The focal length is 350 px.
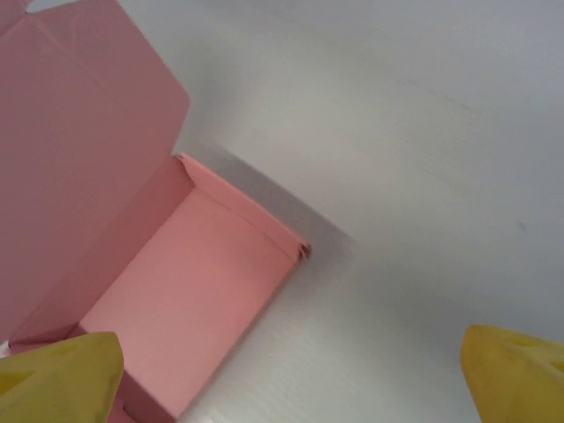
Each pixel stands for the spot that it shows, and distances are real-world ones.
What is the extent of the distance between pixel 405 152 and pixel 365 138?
0.03 m

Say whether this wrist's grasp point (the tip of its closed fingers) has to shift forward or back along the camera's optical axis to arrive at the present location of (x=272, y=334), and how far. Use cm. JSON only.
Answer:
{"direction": "forward", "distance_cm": 12.5}

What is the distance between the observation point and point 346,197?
24.2 centimetres

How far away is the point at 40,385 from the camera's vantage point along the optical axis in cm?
6.6

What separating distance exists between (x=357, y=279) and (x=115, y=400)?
171 mm

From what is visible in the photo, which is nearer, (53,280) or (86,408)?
(86,408)

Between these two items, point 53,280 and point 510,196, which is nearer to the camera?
point 53,280

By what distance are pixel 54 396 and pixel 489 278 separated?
23.1 cm

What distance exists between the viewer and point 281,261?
0.23 meters

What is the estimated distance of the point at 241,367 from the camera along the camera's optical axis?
215 millimetres

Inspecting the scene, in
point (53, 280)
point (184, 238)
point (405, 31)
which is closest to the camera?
point (53, 280)

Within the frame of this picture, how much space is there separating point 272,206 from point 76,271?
129mm

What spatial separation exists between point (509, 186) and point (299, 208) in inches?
5.71

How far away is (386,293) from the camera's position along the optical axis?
0.22 metres

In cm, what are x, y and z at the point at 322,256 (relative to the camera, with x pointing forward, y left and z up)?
(23.2, -2.6, -3.0)

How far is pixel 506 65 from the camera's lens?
26.2cm

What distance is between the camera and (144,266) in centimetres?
24.1

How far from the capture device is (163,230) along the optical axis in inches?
9.75

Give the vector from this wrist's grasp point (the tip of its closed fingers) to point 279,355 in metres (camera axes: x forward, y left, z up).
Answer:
(0.121, 0.004, -0.055)

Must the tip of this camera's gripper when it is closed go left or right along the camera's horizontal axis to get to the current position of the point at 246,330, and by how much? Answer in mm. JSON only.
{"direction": "left", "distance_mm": 25}

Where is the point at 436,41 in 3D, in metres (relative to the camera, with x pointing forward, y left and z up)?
(0.275, -0.123, 0.137)

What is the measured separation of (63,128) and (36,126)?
1.1cm

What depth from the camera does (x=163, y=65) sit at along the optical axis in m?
0.19

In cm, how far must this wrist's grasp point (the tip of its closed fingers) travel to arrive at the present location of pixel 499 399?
5.2

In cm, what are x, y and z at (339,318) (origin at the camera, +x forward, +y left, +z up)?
(21.8, -3.5, -6.8)

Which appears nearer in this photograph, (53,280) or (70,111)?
(70,111)

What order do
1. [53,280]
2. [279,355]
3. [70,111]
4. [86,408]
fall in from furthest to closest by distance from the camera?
[279,355] → [53,280] → [70,111] → [86,408]
